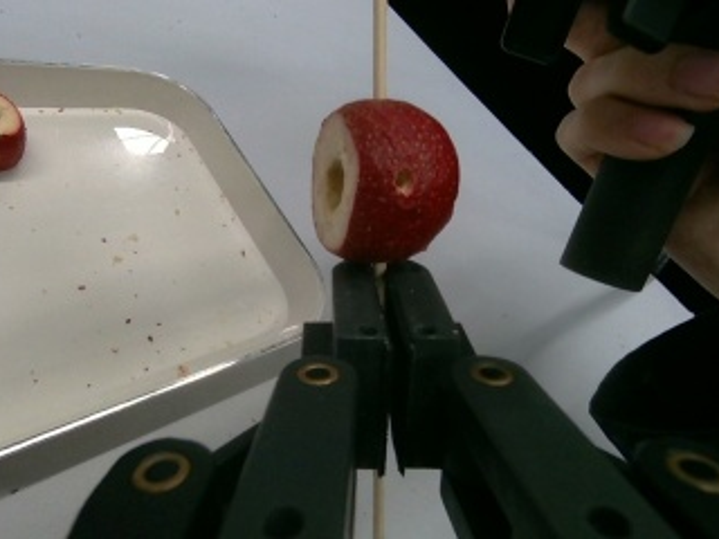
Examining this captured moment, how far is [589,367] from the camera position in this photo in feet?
0.96

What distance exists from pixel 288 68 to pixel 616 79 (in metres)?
0.25

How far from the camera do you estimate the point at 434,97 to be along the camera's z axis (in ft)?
1.43

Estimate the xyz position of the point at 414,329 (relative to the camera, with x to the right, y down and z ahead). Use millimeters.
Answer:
(9, 9, 78)

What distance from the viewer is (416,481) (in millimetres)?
185

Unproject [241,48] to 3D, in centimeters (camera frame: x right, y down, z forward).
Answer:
(-7.9, -14.7, 31.8)

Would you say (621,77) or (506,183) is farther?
(506,183)

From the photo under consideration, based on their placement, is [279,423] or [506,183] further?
[506,183]

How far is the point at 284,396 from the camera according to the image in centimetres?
6.5

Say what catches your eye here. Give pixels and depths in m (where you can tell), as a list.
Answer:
- tray (221, 144): 0.223 m
- cored red fruit (387, 178): 0.085 m
- thin wooden skewer (380, 43)

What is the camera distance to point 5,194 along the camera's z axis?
16.4cm

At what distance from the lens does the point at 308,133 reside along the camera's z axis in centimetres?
29.5

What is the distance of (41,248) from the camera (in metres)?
0.16

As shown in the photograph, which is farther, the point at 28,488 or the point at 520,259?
the point at 520,259

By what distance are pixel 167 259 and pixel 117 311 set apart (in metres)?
0.03

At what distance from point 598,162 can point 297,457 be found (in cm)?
13.4

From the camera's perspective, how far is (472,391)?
0.221 feet

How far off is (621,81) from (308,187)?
16.2 centimetres
